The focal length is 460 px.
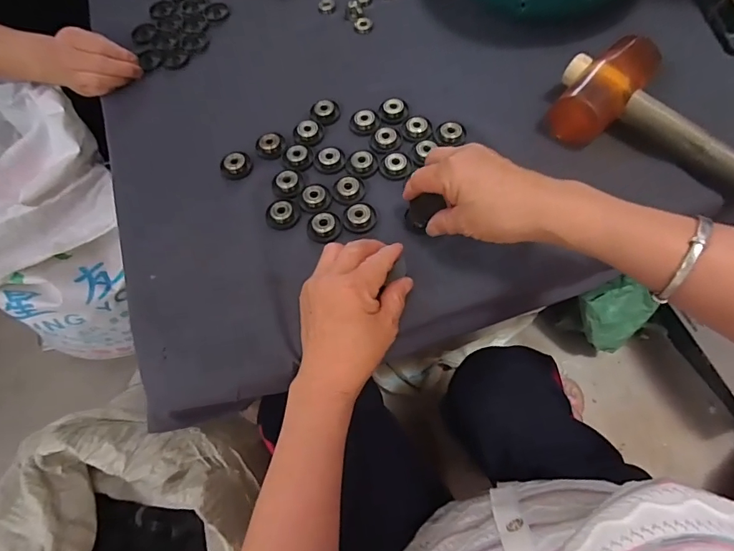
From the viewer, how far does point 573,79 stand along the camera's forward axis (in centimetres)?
44.8

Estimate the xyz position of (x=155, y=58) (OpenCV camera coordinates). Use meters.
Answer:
(-0.265, -0.271, 0.577)

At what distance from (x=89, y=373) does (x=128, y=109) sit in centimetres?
66.8

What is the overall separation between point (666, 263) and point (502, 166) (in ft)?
0.400

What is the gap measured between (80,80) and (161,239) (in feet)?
0.840

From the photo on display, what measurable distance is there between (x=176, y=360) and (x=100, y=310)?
13.23 inches

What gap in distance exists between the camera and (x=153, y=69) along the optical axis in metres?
0.572

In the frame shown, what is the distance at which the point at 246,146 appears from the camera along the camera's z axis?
0.498 meters

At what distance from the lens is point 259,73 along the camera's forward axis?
554 millimetres

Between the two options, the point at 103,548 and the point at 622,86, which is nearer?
the point at 622,86

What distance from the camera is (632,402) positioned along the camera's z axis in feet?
2.725

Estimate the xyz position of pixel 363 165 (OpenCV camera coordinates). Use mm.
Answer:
(-3, -111, 463)

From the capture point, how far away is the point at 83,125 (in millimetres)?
626

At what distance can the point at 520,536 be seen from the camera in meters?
0.290

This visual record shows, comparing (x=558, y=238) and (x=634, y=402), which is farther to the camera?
(x=634, y=402)

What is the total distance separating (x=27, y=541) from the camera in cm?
53.6

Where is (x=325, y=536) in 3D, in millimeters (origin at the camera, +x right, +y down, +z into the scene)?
(-28, 176, 306)

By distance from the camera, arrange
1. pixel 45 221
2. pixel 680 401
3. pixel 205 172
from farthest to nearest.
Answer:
pixel 680 401 → pixel 45 221 → pixel 205 172

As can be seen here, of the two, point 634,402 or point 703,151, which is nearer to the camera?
point 703,151

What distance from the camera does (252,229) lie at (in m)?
0.441

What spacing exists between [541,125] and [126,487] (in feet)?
2.311

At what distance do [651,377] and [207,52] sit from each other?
0.911 meters

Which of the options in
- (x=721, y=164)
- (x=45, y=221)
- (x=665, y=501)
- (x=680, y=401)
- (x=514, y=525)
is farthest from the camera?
(x=680, y=401)
